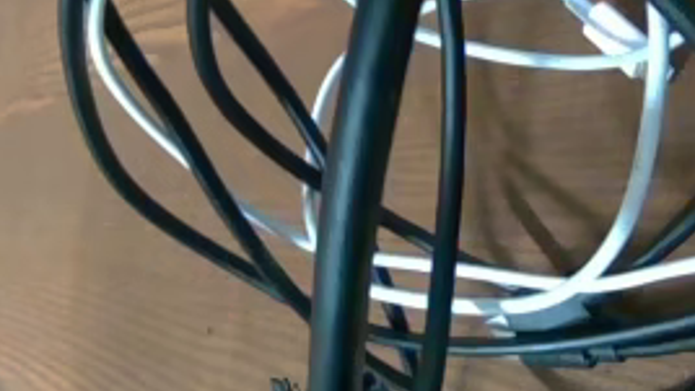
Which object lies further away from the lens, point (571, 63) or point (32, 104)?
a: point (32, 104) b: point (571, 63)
a: point (32, 104)
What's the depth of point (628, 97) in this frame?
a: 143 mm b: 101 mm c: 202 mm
c: 202 mm
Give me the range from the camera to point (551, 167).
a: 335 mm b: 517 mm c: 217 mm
c: 217 mm
